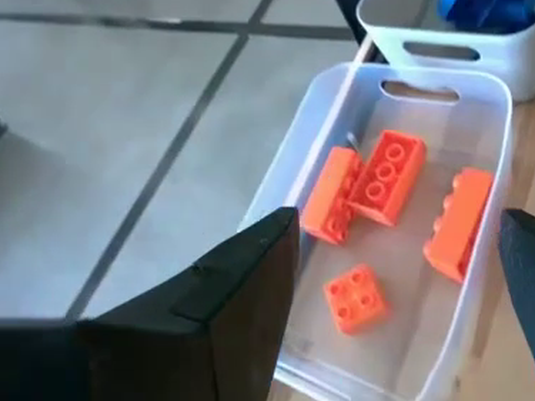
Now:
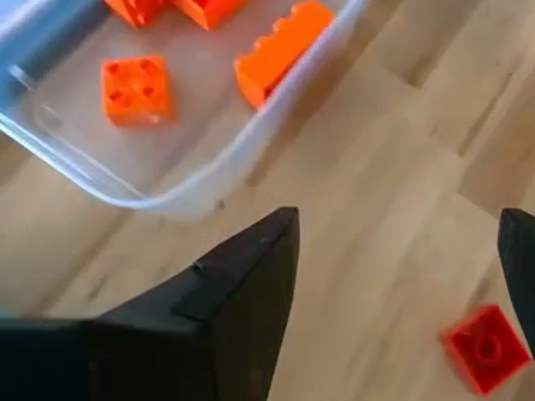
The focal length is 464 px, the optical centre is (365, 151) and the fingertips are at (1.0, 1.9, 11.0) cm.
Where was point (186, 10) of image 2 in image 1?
[369, 217]
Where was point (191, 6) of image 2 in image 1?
[373, 213]
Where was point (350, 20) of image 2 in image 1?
[507, 169]
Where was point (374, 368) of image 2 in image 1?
out of view
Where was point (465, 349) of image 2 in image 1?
out of view
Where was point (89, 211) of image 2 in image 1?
out of view
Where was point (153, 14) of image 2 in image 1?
[347, 228]
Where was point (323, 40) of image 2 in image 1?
[491, 201]
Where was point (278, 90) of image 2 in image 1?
[470, 263]
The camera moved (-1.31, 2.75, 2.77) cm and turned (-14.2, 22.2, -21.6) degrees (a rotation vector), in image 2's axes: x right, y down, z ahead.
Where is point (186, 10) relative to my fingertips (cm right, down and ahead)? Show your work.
In image 1: (369, 217)
Lens distortion: small
Corrected for the turn = (369, 217) rotated by (14.2, -22.2, 21.6) degrees = (179, 64)
Shift in y = 64 − 10 = 54 px
Pixels from centre = 64 − 151 = -87 px
Depth = (focal length × move down − pixels from centre × move ahead) / shift = (464 × 2.75 − (-87) × 2.77) / 54 = (1276 − (-240.99)) / 54 = 1516.99 / 54 = 28.1 cm
Right of the camera ≈ -11.0 cm
Down from the camera ≈ -8.6 cm
Offset = (right, down, depth) − fingertips = (-11.0, -8.6, 28.1) − (1.0, 1.9, 11.0) = (-12.0, -10.5, 17.1) cm
Is that point where the fingertips would close? no
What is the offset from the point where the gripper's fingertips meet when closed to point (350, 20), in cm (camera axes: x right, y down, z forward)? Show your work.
In image 1: (507, 169)
Lens distortion: small
Corrected for the turn = (507, 169) rotated by (14.2, -22.2, 21.6) degrees = (332, 72)
Shift in y = 72 − 20 = 52 px
Pixels from centre = 72 − 151 = -79 px
Depth = (focal length × move down − pixels from centre × move ahead) / shift = (464 × 2.75 − (-79) × 2.77) / 52 = (1276 − (-218.83)) / 52 = 1494.83 / 52 = 28.7 cm
Right of the camera = (x − centre x) × depth / focal length = (350 − 365) × 28.7 / 464 = -0.9 cm
Down from the camera = (y − centre y) × depth / focal length = (20 − 151) × 28.7 / 464 = -8.1 cm
Offset = (right, down, depth) − fingertips = (-0.9, -8.1, 28.7) − (1.0, 1.9, 11.0) = (-1.9, -10.0, 17.7) cm
Is that point where the fingertips would close? no
